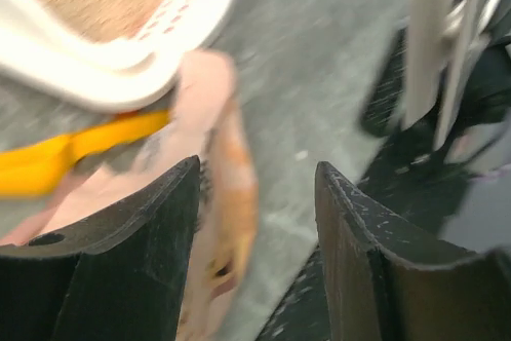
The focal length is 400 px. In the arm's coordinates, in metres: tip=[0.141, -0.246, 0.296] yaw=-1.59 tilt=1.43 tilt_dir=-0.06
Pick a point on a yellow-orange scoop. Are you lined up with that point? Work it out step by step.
Yellow-orange scoop: pixel (27, 172)
Where the gripper would land, going straight down: (202, 251)
Error right in the image ~ -0.143 m
Error up in the image ~ 0.072 m
Image right, in the arm's axes = (cos(yaw), sin(yaw)) = (cos(-1.59), sin(-1.59)) = (-0.019, -1.000)
Image up, in the arm's axes = (-sin(yaw), cos(yaw)) = (1.000, -0.019)
Move = error right * image right + error up * image up = -0.143 * (-0.019, -1.000) + 0.072 * (1.000, -0.019) = (0.075, 0.142) m
Target = tip + move = (0.141, -0.246) + (0.075, 0.142) = (0.216, -0.104) m
Distance to move = sqrt(0.075**2 + 0.142**2) = 0.161 m
Lined up (within 0.02 m)? 0.161 >= 0.02, so no
